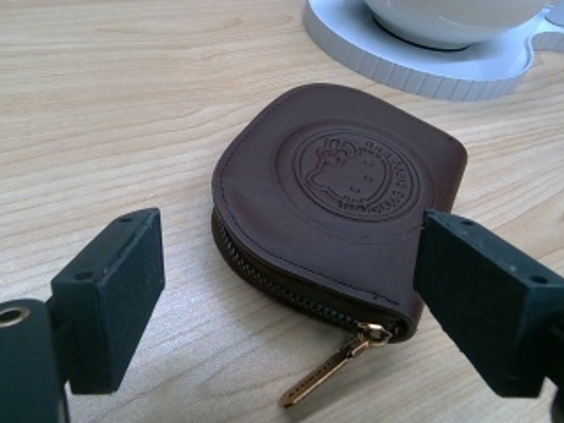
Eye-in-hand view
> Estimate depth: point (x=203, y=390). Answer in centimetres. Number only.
11.4
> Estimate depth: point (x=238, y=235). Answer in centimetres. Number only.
12.2
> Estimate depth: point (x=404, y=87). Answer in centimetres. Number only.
24.8
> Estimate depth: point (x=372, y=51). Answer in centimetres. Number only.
24.6
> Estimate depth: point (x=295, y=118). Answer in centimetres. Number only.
16.2
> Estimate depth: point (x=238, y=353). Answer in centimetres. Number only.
12.3
